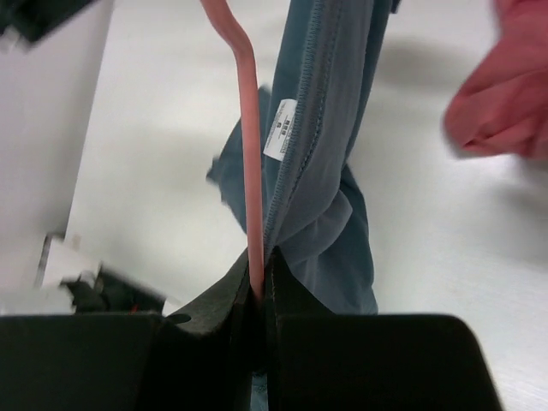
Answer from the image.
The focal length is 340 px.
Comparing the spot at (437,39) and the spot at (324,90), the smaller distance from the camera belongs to the spot at (324,90).
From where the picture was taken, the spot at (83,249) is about 77.8 centimetres away.
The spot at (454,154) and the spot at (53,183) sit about 87.4 centimetres from each other.
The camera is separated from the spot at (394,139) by 47.4 centimetres.
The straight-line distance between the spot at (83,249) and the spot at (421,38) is 79.2 centimetres.
